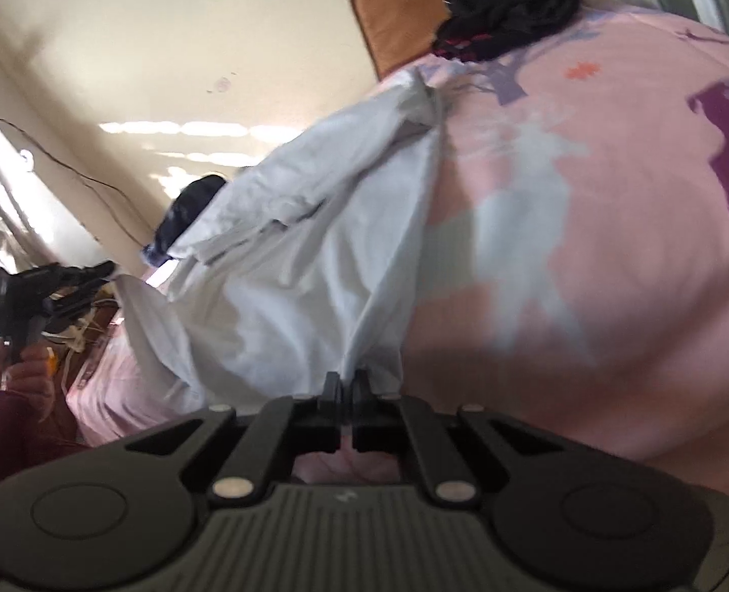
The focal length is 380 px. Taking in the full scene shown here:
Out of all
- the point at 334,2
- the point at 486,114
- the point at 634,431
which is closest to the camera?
the point at 634,431

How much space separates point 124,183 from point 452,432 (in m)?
1.097

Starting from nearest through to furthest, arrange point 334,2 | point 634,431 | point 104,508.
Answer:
point 104,508
point 634,431
point 334,2

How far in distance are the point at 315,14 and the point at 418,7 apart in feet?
0.588

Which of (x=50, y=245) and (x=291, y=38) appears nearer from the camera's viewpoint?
(x=291, y=38)

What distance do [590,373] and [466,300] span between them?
0.192ft

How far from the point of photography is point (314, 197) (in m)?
0.299

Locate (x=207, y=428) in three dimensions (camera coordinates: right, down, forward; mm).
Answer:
(-34, 29, 74)

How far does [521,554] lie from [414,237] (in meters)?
0.153

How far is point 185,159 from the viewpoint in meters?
0.789

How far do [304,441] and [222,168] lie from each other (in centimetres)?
84.0

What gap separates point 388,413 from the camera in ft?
0.312

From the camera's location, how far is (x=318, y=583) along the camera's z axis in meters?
0.037

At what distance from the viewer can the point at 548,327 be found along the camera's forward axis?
0.118m

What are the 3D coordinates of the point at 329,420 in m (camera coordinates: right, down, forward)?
(-0.009, 0.031, 0.092)

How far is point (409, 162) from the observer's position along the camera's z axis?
0.242 metres

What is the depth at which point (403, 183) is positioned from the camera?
230 millimetres

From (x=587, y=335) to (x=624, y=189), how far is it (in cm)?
6.9

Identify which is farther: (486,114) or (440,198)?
(486,114)

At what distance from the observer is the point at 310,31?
541mm

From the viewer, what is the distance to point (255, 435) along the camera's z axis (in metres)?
0.073

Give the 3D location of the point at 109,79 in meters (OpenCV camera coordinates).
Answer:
(-0.593, -0.516, 0.629)

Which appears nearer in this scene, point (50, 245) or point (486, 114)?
point (486, 114)
